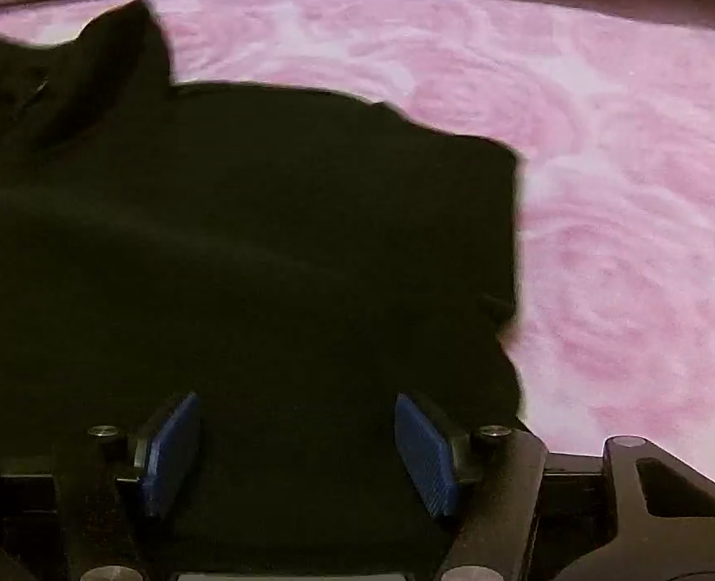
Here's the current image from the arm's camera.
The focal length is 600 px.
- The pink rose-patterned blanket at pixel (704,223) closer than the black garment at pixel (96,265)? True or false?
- false
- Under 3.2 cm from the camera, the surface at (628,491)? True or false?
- false
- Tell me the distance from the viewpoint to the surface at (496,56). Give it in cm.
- 36.6 cm
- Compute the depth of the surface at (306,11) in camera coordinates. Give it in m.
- 0.407 m
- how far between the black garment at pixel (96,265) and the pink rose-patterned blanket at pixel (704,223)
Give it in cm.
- 26.7 cm
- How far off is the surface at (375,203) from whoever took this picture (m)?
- 0.245 m
